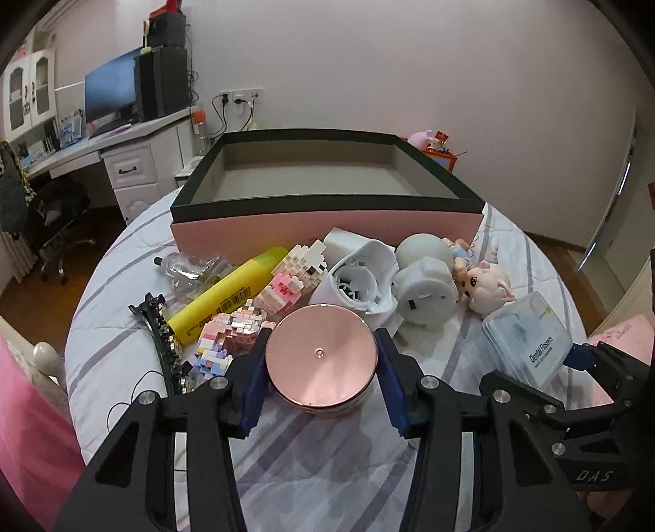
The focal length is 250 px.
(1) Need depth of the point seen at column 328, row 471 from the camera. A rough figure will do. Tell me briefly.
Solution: The depth is 10 cm.
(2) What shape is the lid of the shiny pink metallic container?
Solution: Round
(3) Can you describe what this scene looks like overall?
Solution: A round table with a white and grey cloth holds a large open box and a cluster of small items, including a yellow tube, a metallic pink tin and some white plastic objects. Black gripper jaws reach in from the bottom of the view. Behind the table is a room with a white desk, a monitor and a dark office chair.
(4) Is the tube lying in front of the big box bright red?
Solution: No, the tube is yellow.
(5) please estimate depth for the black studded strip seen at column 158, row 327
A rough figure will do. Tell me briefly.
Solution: Its depth is about 14 cm.
